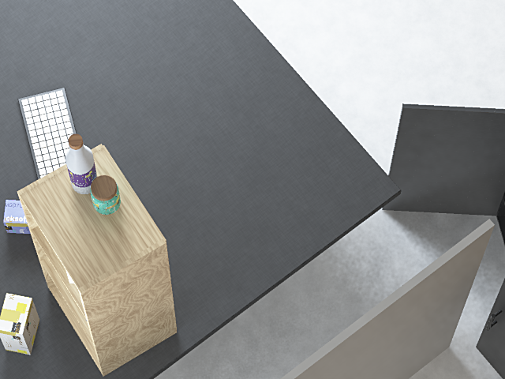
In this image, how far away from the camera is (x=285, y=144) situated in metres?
4.62

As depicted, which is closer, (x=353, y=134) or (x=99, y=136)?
(x=99, y=136)

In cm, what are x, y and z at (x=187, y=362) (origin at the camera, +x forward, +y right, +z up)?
(508.8, -19.1, -50.6)

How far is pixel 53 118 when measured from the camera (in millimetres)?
4629

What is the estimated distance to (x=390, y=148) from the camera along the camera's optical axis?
5348mm

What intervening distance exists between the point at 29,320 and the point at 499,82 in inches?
73.64

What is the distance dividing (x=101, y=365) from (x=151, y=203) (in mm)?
491

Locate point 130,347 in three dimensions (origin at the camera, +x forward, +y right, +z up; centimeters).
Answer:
(430.0, -30.3, -39.1)

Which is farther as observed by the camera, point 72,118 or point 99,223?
point 72,118

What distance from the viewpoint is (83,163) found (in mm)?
3717

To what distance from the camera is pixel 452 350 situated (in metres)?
5.11

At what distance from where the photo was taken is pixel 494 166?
4916 millimetres

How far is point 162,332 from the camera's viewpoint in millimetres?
4355

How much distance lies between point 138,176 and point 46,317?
0.45 metres

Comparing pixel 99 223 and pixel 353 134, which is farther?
pixel 353 134

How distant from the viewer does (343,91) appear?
17.782 feet

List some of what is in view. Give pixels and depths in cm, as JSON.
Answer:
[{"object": "jar", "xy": [105, 194], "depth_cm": 375.5}, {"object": "keyboard", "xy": [47, 129], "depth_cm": 461.4}]

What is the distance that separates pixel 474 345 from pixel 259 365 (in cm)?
63.6
